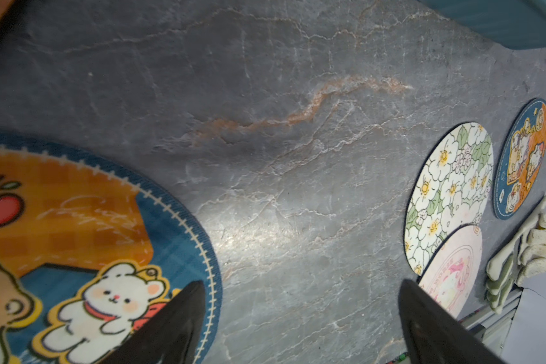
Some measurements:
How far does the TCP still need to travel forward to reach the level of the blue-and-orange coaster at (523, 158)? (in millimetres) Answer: 242 mm
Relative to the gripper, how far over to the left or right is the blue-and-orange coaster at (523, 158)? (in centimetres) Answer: right: 35.3 cm
